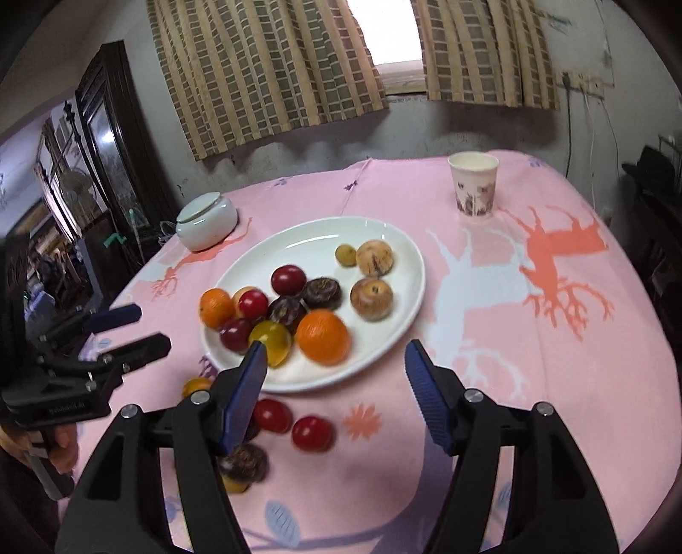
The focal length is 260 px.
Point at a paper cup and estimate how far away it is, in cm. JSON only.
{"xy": [474, 170], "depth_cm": 27.0}
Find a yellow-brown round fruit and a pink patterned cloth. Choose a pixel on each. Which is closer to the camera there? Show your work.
Yellow-brown round fruit: pixel (373, 256), depth ≈ 27.9 cm
Pink patterned cloth: pixel (536, 306), depth ≈ 19.9 cm
Compare the depths: 19.9 < 27.9
Closer: pink patterned cloth
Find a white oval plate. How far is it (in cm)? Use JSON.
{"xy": [309, 245], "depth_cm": 36.6}
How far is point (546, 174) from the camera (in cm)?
35.4
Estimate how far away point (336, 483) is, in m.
0.152
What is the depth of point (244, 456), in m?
0.155
